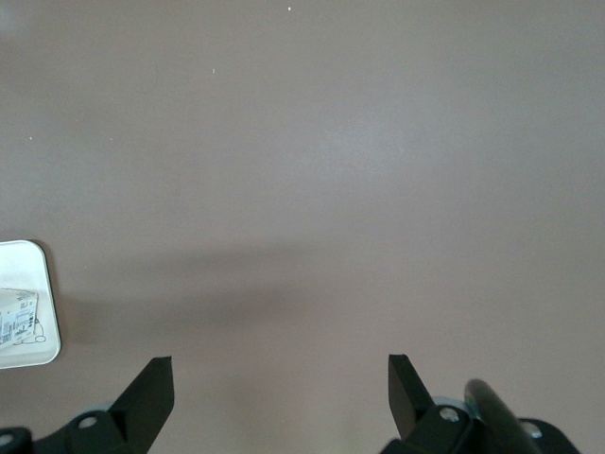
Where along the depth axis is the spot at x=74, y=172, counting from the camera, in mm? -> Around 611 millimetres.
How far away does the milk seen at x=18, y=316 sit from the point where this was shot, in mm? -> Around 624 millimetres.
Depth to the spot at x=548, y=226, please. (Unit: mm) -> Around 617 millimetres.
